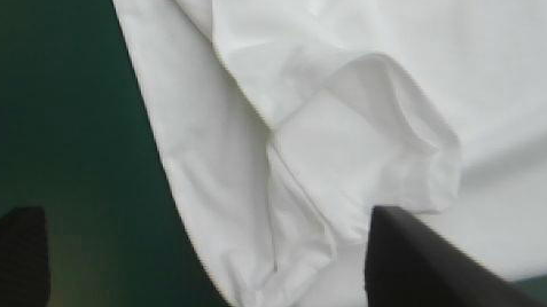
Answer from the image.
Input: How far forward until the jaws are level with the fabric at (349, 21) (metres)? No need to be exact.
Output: 0.24
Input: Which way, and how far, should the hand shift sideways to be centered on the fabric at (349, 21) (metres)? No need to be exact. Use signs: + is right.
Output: 0.09
